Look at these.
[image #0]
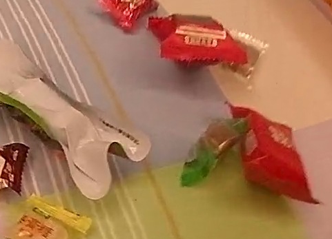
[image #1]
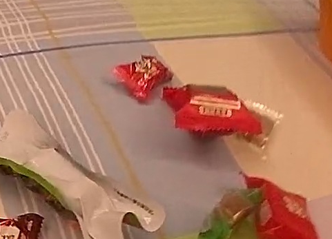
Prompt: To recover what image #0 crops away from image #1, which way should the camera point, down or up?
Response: up

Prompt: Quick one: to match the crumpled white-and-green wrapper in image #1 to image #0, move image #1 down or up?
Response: up

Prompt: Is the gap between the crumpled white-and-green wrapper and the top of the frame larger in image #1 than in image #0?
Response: yes

